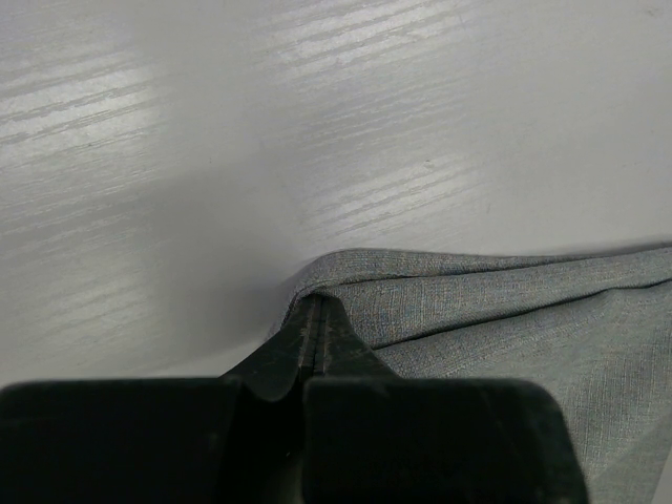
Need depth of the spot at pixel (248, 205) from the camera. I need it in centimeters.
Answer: It's 12.7 cm away.
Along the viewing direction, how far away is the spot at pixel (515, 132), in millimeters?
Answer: Estimated at 145 mm.
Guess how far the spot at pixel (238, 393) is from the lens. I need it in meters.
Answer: Around 0.039 m.
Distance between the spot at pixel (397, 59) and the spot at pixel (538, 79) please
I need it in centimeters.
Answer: It comes to 5.3 cm.
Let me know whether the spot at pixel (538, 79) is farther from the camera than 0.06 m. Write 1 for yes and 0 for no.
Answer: 1
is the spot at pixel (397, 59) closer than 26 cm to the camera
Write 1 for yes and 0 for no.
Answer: 1
